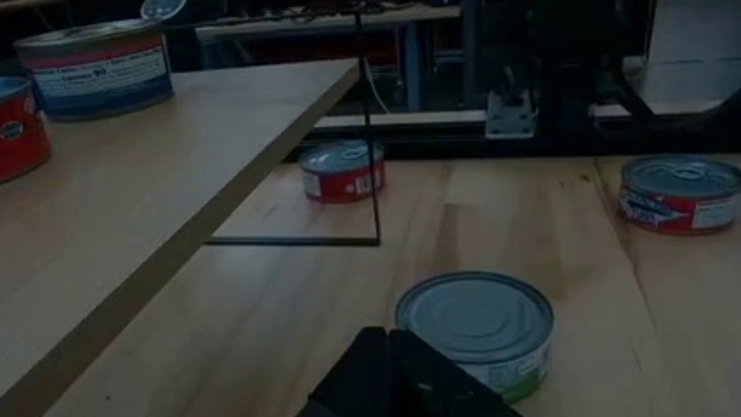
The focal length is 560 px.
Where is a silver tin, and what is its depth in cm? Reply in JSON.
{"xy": [476, 329], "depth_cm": 29.9}
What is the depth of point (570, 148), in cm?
57.8
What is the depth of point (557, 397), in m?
0.289
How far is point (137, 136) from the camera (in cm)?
27.8
